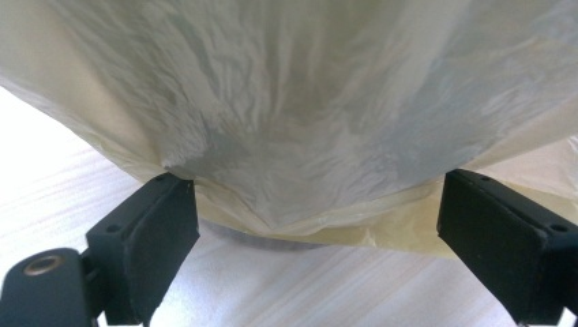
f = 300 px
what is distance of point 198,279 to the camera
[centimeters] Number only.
16.6
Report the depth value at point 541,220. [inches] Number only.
2.6
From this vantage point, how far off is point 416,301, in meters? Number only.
0.175
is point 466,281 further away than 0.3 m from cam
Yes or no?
No.
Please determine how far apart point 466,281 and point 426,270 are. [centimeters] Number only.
2.7
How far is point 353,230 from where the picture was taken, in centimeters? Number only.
18.7
